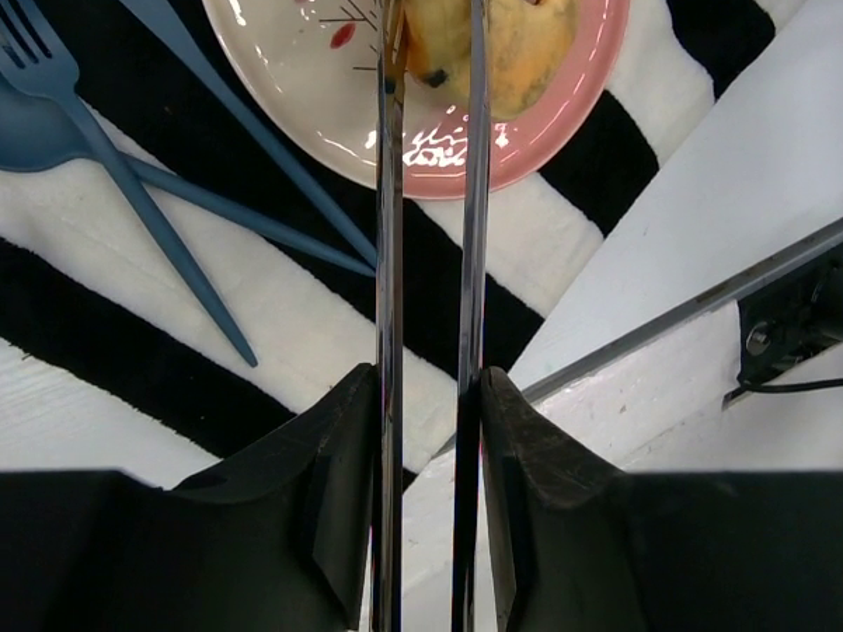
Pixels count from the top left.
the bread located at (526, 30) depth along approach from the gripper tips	5.0 inches
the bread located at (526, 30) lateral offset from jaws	1.3 inches right
